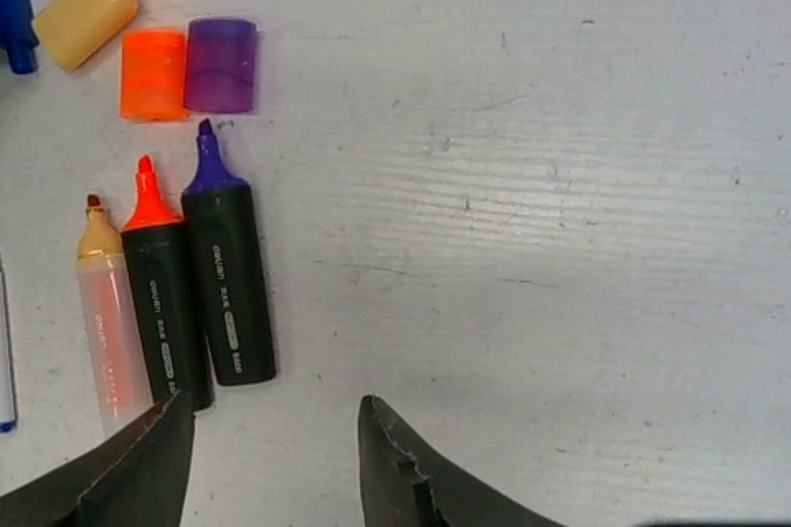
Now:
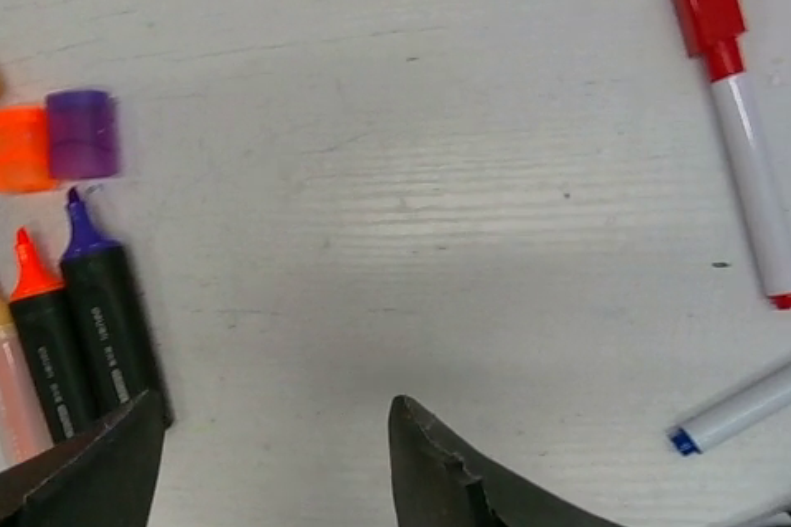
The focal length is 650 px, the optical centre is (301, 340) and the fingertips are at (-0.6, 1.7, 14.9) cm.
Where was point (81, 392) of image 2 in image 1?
[187, 331]
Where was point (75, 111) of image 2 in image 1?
[219, 40]
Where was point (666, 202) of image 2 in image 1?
out of view
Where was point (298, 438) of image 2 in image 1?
[407, 404]
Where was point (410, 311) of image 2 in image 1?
[548, 285]
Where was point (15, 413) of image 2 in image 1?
[114, 346]
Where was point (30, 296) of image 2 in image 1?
[145, 227]
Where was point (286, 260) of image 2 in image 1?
[421, 218]
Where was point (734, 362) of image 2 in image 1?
out of view
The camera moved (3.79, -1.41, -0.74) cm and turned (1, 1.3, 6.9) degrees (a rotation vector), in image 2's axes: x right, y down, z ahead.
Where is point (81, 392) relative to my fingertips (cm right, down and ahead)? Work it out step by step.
Same point in image 1: (187, 331)
Lens distortion: small
With the camera's turn undone = (187, 331) rotated by (-1, -1.3, -6.9) degrees = (172, 357)
Disparity in x = 172 - 81 = 91 px
Pixels from centre = 172 - 301 = -129 px
Depth = (focal length * move right - pixels from centre * move ahead) / disparity = (650 * 3.79 - (-129) * (-0.74)) / 91 = (2463.5 - 95.46) / 91 = 2368.04 / 91 = 26.0 cm
Right of the camera = (x - centre x) * depth / focal length = (81 - 301) * 26.0 / 650 = -8.8 cm
Down from the camera = (y - centre y) * depth / focal length = (392 - 340) * 26.0 / 650 = 2.1 cm
Offset = (right, down, depth) - fingertips = (-8.8, 2.1, 26.0) - (-0.6, 1.7, 14.9) = (-8.2, 0.4, 11.1) cm
Would closing now pinch that exact spot? no
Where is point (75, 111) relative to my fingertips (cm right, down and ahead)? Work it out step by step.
Same point in image 1: (219, 40)
Lens distortion: small
With the camera's turn undone = (219, 40) rotated by (-1, -1.3, -6.9) degrees = (170, 65)
Disparity in x = 170 - 75 = 95 px
Pixels from centre = 170 - 301 = -131 px
Depth = (focal length * move right - pixels from centre * move ahead) / disparity = (650 * 3.79 - (-131) * (-0.74)) / 95 = (2463.5 - 96.94) / 95 = 2366.56 / 95 = 24.9 cm
Right of the camera = (x - centre x) * depth / focal length = (75 - 301) * 24.9 / 650 = -8.7 cm
Down from the camera = (y - centre y) * depth / focal length = (111 - 340) * 24.9 / 650 = -8.8 cm
Offset = (right, down, depth) - fingertips = (-8.7, -8.8, 24.9) - (-0.6, 1.7, 14.9) = (-8.1, -10.5, 10.0) cm
Would closing now pinch that exact spot? no
